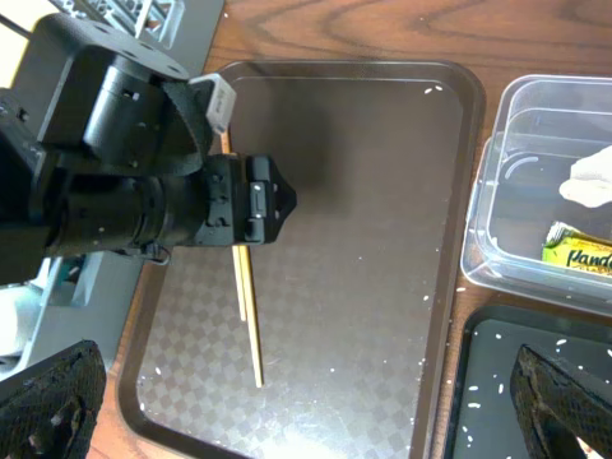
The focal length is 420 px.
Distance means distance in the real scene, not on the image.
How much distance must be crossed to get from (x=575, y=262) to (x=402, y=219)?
0.457ft

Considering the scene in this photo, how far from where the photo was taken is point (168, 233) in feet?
0.880

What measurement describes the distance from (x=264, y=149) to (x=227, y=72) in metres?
0.115

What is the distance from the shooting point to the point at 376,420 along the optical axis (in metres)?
0.343

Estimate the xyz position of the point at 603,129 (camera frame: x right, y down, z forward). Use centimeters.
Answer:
(21.9, -7.4, 30.3)

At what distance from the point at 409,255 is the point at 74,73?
0.289 meters

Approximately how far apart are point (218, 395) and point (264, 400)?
0.154 feet

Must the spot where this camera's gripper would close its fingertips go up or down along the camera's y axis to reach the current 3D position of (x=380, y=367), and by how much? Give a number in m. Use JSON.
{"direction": "down", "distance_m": 0.083}

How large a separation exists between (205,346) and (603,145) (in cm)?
38.6

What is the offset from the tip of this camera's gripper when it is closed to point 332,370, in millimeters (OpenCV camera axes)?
(24, 89, 269)

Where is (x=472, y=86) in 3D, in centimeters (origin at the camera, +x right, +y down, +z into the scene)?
(15.6, -13.5, 38.8)

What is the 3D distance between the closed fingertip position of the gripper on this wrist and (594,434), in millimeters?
55

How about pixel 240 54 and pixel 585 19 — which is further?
pixel 240 54

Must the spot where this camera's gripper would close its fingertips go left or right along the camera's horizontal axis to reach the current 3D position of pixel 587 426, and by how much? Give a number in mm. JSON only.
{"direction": "right", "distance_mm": 46}

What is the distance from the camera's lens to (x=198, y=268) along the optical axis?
1.411 feet

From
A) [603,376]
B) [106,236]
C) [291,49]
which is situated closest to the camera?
[106,236]

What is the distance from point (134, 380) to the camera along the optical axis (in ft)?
1.373

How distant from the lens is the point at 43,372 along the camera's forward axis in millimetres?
80

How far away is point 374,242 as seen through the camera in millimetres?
382

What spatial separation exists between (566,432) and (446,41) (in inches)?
16.51

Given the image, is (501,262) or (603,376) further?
(603,376)

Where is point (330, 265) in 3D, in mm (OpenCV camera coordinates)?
(23, 34, 389)

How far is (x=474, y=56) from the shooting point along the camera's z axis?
0.401 m

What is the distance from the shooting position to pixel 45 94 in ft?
0.576

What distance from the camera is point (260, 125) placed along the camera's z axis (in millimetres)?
451

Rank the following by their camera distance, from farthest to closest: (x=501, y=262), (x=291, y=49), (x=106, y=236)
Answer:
(x=291, y=49)
(x=501, y=262)
(x=106, y=236)

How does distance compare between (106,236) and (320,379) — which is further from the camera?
(320,379)
